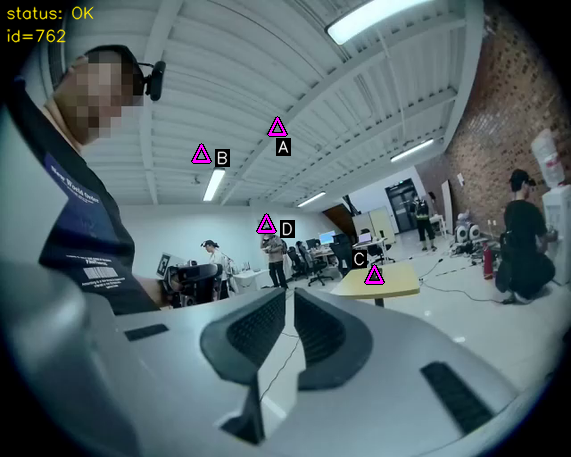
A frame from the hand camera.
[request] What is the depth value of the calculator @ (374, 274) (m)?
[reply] 1.02
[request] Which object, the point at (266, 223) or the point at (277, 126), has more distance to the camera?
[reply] point at (266, 223)
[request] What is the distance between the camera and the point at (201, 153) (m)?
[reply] 1.93
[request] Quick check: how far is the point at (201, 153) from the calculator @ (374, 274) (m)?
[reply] 2.93
